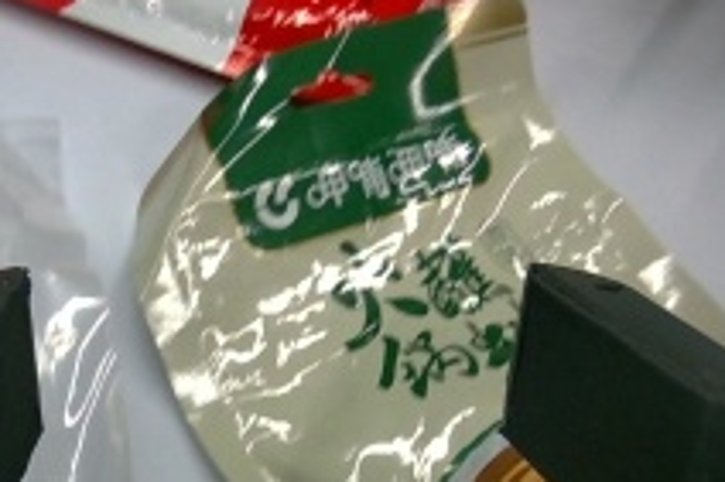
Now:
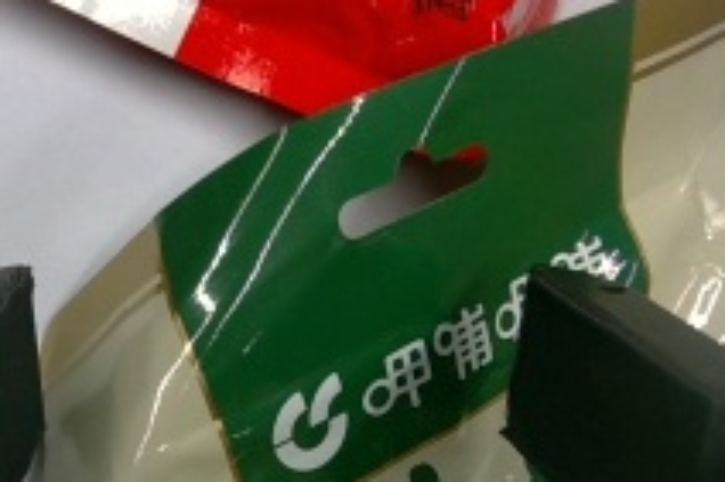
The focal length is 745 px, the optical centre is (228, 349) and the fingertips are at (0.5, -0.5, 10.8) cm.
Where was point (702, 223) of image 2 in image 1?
[527, 137]
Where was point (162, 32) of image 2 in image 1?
[215, 61]
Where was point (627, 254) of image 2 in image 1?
[473, 145]
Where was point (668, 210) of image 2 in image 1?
[501, 126]
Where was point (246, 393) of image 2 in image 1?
[241, 178]
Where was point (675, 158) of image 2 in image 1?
[505, 99]
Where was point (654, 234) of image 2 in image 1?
[492, 137]
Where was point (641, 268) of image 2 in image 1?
[483, 154]
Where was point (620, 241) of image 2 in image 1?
[468, 137]
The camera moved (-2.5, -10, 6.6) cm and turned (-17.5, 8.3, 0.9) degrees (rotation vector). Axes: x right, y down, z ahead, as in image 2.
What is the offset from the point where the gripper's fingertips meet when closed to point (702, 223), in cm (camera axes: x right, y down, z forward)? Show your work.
In image 1: (527, 137)
Lens distortion: small
Corrected for the turn = (527, 137) rotated by (17.5, -8.3, -0.9) degrees = (435, -128)
Parallax in y = -128 - 223 = -351 px
Pixels from centre = -128 - 349 = -477 px
Depth = (focal length * move down - pixels from centre * move ahead) / parallax = (745 * (-10) - (-477) * 6.6) / (-351) = (-7450 - (-3148.2)) / (-351) = -4301.8 / (-351) = 12.3 cm
Right of the camera = (x - centre x) * depth / focal length = (702 - 228) * 12.3 / 745 = 7.8 cm
Down from the camera = (y - centre y) * depth / focal length = (223 - 349) * 12.3 / 745 = -2.1 cm
Offset = (right, down, depth) - fingertips = (7.8, -2.1, 12.3) - (0.5, -0.5, 10.8) = (7.3, -1.6, 1.5) cm
Would the fingertips close on that exact spot? no
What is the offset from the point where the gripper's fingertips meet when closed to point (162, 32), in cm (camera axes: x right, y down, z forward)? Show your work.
In image 1: (215, 61)
Lens distortion: small
Corrected for the turn = (215, 61) rotated by (17.5, -8.3, -0.9) degrees = (84, -253)
Parallax in y = -253 - 32 = -285 px
Pixels from centre = -253 - 349 = -602 px
Depth = (focal length * move down - pixels from centre * move ahead) / parallax = (745 * (-10) - (-602) * 6.6) / (-285) = (-7450 - (-3973.2)) / (-285) = -3476.8 / (-285) = 12.2 cm
Right of the camera = (x - centre x) * depth / focal length = (162 - 228) * 12.2 / 745 = -1.1 cm
Down from the camera = (y - centre y) * depth / focal length = (32 - 349) * 12.2 / 745 = -5.2 cm
Offset = (right, down, depth) - fingertips = (-1.1, -5.2, 12.2) - (0.5, -0.5, 10.8) = (-1.6, -4.7, 1.4) cm
Would the fingertips close on that exact spot? no
